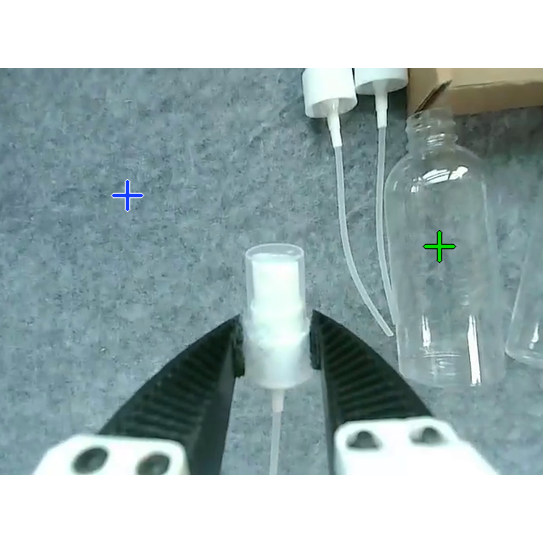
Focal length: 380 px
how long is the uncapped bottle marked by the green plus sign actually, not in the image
roughly 0.129 meters
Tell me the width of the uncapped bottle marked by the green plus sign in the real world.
roughly 0.049 meters
